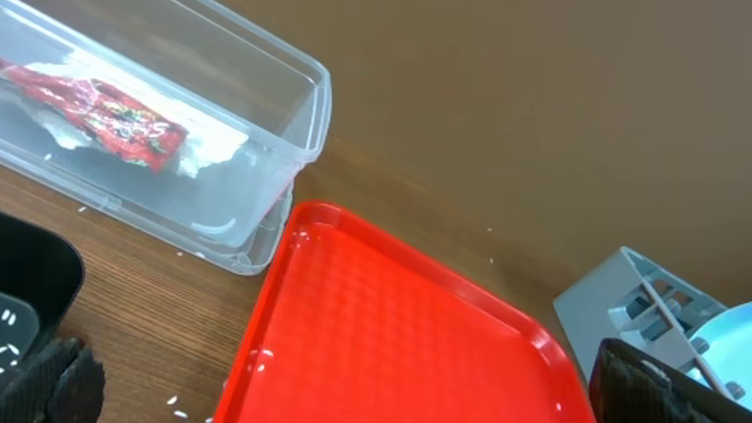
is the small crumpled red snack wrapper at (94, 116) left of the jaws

Yep

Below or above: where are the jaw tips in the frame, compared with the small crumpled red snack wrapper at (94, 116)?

The jaw tips appear below the small crumpled red snack wrapper at (94, 116) in the frame.

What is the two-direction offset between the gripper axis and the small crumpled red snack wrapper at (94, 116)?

The gripper should go 15.9 cm to the left and 3.1 cm down.

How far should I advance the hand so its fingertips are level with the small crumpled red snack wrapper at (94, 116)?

Still 23.8 cm.

